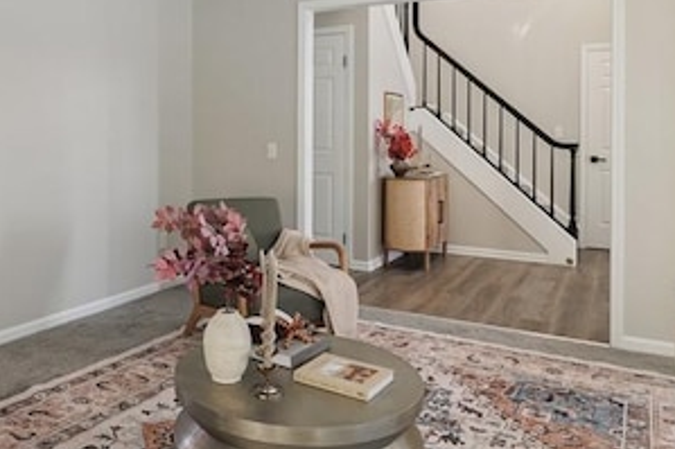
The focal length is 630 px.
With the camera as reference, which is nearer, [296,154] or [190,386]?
[190,386]

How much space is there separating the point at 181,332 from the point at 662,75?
3069mm

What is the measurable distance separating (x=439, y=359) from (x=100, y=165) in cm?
249

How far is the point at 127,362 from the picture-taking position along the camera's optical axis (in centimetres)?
326

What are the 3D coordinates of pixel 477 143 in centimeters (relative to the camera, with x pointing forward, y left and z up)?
(719, -150, 94)

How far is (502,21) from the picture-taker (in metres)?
7.20

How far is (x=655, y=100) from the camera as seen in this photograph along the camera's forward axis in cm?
369

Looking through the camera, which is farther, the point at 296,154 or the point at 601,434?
the point at 296,154

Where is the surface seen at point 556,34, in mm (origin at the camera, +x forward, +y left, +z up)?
(7019, -2330, 2095)

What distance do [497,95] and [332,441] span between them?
621cm

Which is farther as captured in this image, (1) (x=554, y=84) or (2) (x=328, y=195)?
(1) (x=554, y=84)

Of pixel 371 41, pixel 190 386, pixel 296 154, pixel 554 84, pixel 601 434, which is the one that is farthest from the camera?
pixel 554 84

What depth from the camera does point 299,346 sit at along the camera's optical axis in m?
2.20

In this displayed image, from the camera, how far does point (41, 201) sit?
370 centimetres

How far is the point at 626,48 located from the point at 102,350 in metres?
3.38

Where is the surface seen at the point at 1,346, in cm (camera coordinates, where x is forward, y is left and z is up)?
(343, 191, -69)

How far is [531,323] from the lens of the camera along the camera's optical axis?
4.36 m

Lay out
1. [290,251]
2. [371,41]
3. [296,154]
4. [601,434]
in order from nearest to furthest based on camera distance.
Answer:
[601,434] < [290,251] < [296,154] < [371,41]

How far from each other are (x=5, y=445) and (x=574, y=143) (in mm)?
6203

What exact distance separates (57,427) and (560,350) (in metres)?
2.67

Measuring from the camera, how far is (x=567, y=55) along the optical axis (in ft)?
23.0

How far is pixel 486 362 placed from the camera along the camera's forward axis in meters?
3.52

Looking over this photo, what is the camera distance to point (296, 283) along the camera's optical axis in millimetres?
3350
